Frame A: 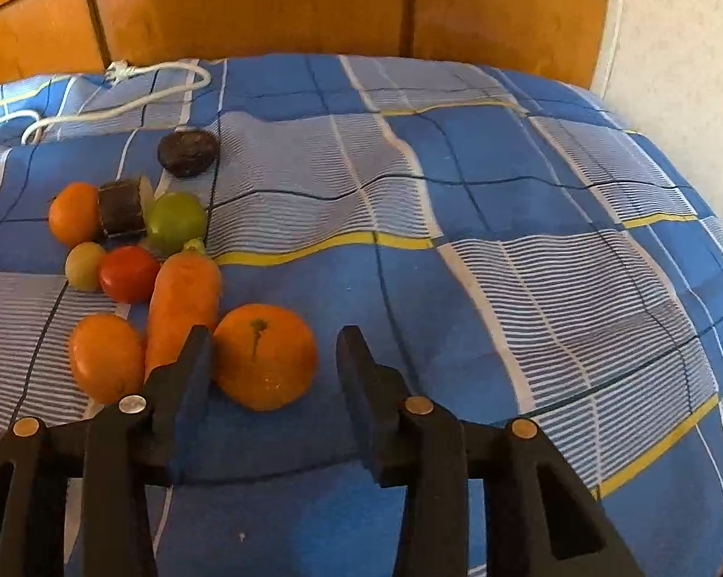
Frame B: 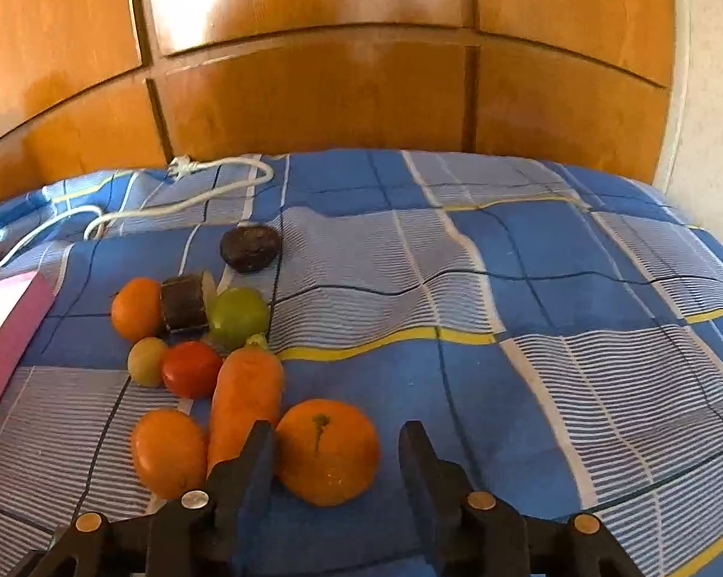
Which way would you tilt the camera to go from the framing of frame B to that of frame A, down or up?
down

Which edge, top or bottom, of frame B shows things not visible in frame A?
top

